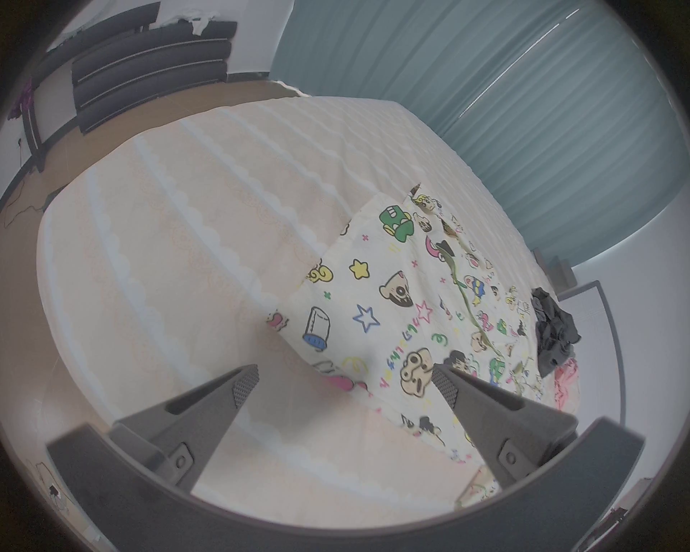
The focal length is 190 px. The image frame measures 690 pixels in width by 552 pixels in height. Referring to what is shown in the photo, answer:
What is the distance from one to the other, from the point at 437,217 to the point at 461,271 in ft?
0.356

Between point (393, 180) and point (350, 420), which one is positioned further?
point (393, 180)

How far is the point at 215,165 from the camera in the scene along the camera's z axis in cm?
17.0

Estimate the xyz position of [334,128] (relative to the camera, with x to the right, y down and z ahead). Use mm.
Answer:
(-21, -310, 328)

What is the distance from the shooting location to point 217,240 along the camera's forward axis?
143 millimetres

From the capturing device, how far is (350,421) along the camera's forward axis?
0.426 feet

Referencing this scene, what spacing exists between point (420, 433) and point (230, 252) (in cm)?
25.5

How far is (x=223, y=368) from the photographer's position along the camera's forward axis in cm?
11.0

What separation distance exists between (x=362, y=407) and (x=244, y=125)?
1.297 feet

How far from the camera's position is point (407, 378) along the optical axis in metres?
0.164

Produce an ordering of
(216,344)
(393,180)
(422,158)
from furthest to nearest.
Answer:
(422,158) > (393,180) > (216,344)

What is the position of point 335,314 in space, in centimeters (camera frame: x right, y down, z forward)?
(-0.8, 3.5, 16.3)

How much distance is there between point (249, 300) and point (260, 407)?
8.2cm

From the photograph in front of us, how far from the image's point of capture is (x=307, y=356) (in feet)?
0.455

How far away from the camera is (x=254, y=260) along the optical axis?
15.3cm

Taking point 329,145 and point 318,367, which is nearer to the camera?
point 318,367

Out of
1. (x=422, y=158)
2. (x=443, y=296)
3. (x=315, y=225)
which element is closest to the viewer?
(x=315, y=225)

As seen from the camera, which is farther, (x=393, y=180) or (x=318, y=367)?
(x=393, y=180)

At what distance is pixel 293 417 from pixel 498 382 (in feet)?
1.108

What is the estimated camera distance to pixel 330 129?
0.317 metres

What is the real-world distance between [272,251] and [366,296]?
0.099 m

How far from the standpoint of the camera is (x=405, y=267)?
0.217 m

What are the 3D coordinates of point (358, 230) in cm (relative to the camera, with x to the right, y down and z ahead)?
(1.6, -5.1, 21.2)
